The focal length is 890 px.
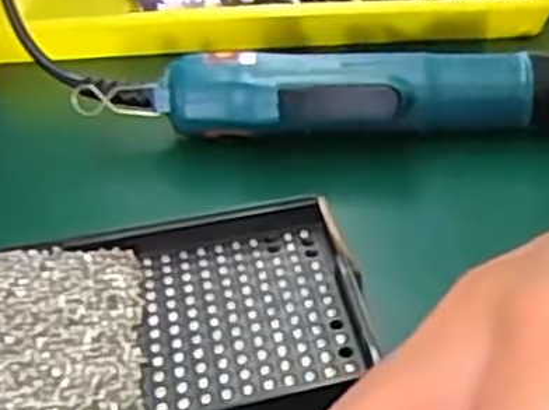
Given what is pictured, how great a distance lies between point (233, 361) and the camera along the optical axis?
268 millimetres

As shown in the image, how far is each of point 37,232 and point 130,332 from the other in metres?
0.141

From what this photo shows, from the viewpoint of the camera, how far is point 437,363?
177mm

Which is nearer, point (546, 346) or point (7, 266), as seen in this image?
point (546, 346)

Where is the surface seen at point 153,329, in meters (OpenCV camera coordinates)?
(-0.037, 0.038, 0.282)

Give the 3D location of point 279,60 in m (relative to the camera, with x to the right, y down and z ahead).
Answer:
(0.002, -0.061, 0.373)

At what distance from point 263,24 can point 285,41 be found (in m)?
0.018

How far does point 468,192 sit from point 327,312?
12.6 centimetres

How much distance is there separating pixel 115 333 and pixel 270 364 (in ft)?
0.159

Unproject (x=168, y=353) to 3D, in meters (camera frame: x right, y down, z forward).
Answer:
(-0.031, 0.044, 0.273)

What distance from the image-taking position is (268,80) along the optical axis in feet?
1.200

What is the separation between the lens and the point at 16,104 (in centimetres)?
45.0

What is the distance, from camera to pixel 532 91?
1.214 ft

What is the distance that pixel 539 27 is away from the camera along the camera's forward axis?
0.451 meters

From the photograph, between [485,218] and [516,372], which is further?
[485,218]

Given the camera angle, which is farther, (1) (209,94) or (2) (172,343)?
(1) (209,94)

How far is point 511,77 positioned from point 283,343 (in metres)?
0.169

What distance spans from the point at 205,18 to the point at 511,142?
161mm

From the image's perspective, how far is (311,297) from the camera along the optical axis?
0.288 metres

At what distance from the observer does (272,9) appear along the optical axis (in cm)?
43.5

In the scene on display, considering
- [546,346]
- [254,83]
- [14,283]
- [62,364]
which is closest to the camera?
[546,346]

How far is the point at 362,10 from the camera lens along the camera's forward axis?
435 mm

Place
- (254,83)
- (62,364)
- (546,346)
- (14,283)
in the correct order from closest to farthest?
(546,346) < (62,364) < (14,283) < (254,83)
